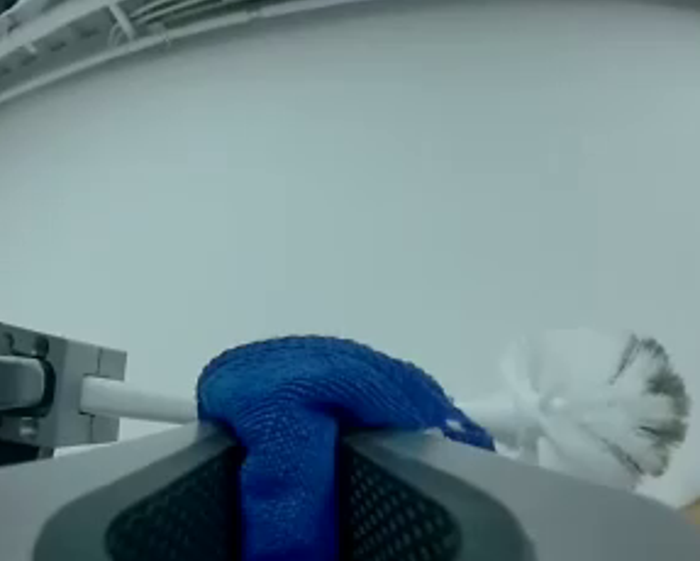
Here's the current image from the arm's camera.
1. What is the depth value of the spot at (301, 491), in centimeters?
9.0 cm
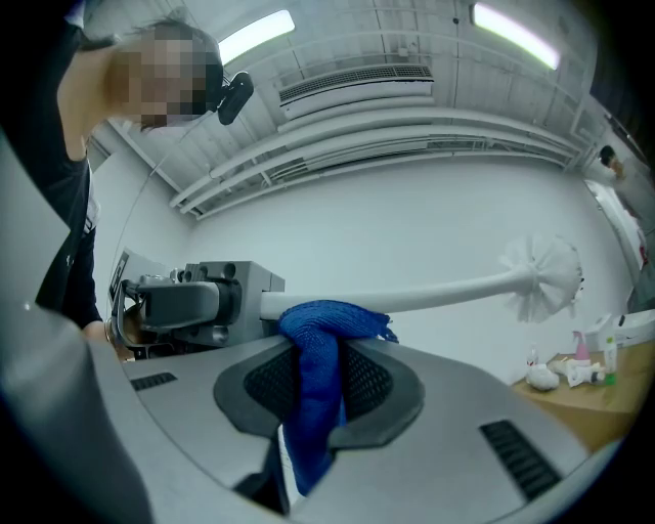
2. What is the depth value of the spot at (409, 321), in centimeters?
74.3 cm
